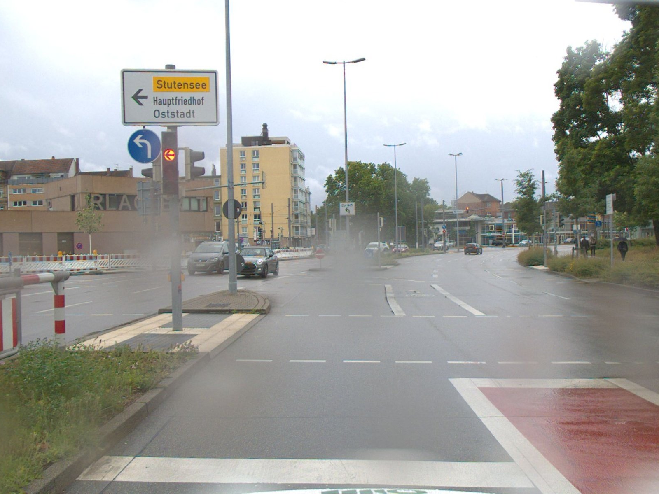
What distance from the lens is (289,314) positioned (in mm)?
15131

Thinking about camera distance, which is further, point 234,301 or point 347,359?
point 234,301

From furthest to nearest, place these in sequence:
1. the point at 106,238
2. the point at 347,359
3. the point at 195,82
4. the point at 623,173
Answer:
the point at 106,238, the point at 623,173, the point at 195,82, the point at 347,359

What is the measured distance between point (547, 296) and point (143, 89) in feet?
42.8

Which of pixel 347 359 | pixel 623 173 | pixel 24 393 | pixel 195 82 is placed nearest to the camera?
pixel 24 393

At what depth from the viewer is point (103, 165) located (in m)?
11.8

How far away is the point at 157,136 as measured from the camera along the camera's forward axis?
39.2 ft

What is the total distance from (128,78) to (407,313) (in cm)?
781

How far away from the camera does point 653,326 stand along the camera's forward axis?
12541 mm

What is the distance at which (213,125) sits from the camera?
39.7 feet

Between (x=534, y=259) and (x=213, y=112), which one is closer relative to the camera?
(x=213, y=112)

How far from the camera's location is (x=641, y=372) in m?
8.14

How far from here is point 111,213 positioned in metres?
58.5

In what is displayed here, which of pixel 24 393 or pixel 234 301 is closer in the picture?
pixel 24 393

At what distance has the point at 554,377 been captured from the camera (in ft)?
25.8

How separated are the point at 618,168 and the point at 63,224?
43.3 metres

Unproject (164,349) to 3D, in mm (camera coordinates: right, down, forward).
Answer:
(-2089, 1242, 8469)

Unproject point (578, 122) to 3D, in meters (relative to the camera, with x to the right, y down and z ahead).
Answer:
(19.73, -9.35, 52.31)

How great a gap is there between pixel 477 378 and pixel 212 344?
4.45m

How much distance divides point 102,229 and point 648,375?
47857 millimetres

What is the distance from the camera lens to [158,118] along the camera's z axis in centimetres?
1190

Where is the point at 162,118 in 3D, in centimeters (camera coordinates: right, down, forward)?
(-298, -218, 1191)

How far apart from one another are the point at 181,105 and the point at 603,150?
4011cm
